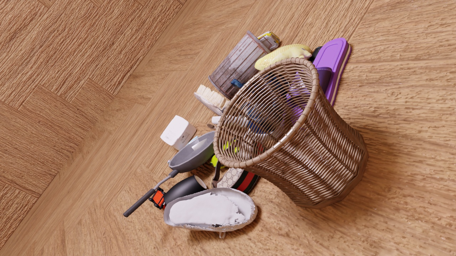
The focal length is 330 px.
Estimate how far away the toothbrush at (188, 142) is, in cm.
114.3
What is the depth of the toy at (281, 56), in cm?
90.2
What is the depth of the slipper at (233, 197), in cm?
75.7
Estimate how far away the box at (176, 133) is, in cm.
121.5
